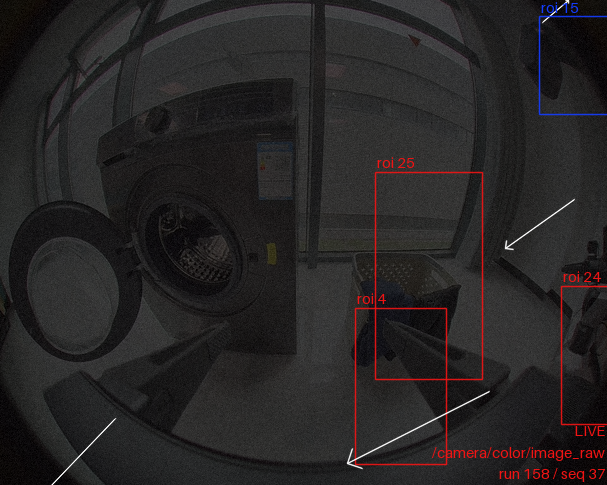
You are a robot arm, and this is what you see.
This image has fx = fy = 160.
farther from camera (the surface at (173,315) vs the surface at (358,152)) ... surface at (358,152)
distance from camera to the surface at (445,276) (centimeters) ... 51
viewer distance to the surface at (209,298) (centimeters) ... 43
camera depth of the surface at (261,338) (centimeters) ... 51
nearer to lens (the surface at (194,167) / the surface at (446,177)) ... surface at (194,167)
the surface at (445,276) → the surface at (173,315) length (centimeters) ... 104
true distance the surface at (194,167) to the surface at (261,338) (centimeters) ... 54
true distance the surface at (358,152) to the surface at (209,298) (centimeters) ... 114
